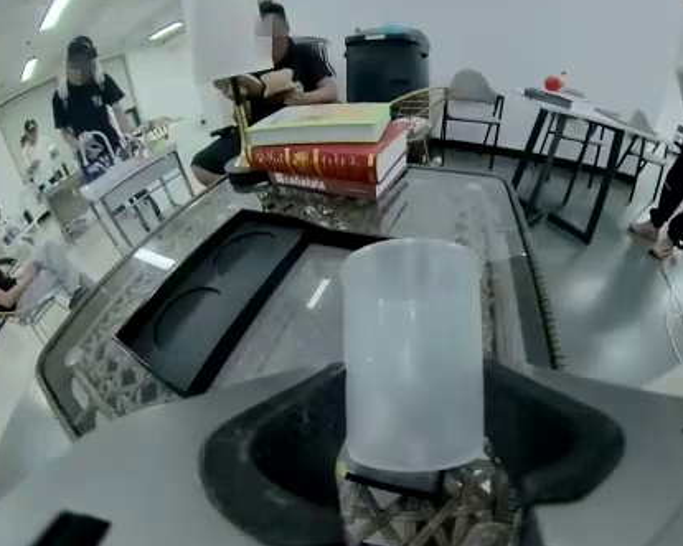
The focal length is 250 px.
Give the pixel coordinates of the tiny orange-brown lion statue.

I can't tell, because I don't see any tiny orange-brown lion statue.

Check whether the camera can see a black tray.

yes

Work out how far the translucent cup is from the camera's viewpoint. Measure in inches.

3.1 in

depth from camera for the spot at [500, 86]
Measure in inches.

59.1 in

